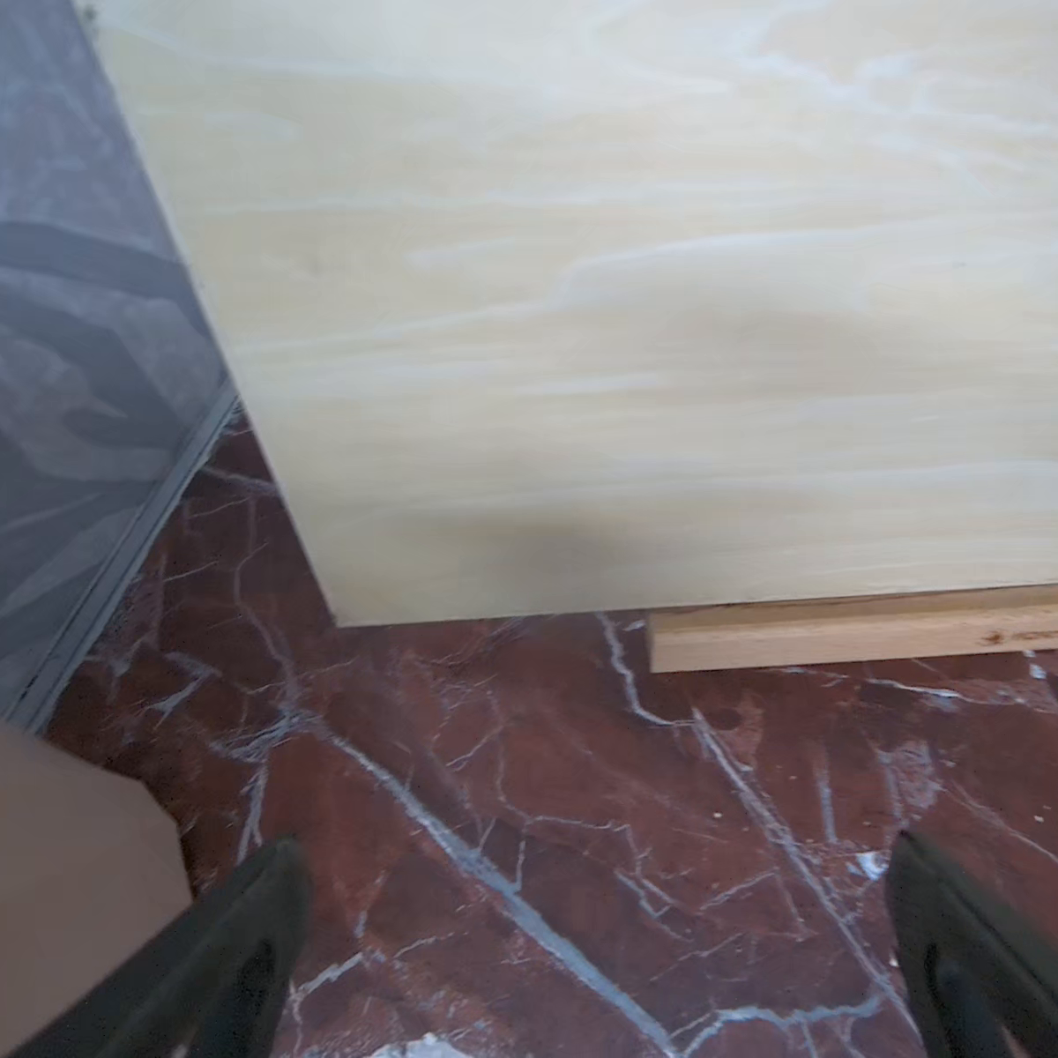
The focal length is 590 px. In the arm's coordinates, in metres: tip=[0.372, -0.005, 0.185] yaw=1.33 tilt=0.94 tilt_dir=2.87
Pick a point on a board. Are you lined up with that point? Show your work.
Board: pixel (690, 302)
Spot straight below the gripper: (582, 855)
Gap right in the image ≈ 0.028 m
Gap up in the image ≈ 0.130 m
Image right, in the arm's axes = (cos(yaw), sin(yaw)) = (cos(1.33), sin(1.33)) = (0.238, 0.971)
Image up, in the arm's axes = (-sin(yaw), cos(yaw)) = (-0.971, 0.238)
Move = gap right × image right + gap up × image up = 0.028 × (0.238, 0.971) + 0.130 × (-0.971, 0.238) = (-0.120, 0.058) m
New position = tip + move = (0.372, -0.005) + (-0.120, 0.058) = (0.252, 0.053) m
Distance to move = √((-0.120)² + 0.058²) = 0.133 m
Lined up (within 0.02 m)? 0.133 ≥ 0.02, so no
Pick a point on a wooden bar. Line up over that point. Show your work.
Wooden bar: pixel (1054, 614)
Spot straight below the gripper: (582, 855)
Gap right in the image ≈ 0.185 m
Gap up in the image ≈ 0.078 m
Image right, in the arm's axes = (cos(yaw), sin(yaw)) = (cos(1.33), sin(1.33)) = (0.238, 0.971)
Image up, in the arm's axes = (-sin(yaw), cos(yaw)) = (-0.971, 0.238)
Move = gap right × image right + gap up × image up = 0.185 × (0.238, 0.971) + 0.078 × (-0.971, 0.238) = (-0.032, 0.198) m
New position = tip + move = (0.372, -0.005) + (-0.032, 0.198) = (0.340, 0.193) m
Distance to move = √((-0.032)² + 0.198²) = 0.201 m
Lined up before moving (within 0.02 m)? 0.201 ≥ 0.02, so no
